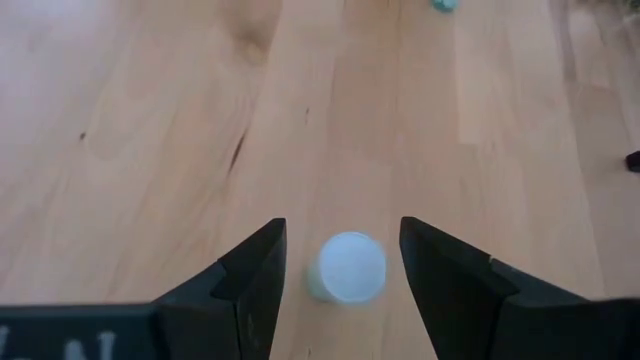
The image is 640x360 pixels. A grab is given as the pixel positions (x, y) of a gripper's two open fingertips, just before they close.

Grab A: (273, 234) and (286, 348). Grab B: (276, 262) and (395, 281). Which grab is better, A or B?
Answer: B

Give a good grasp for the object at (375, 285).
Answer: [[314, 228], [361, 328]]

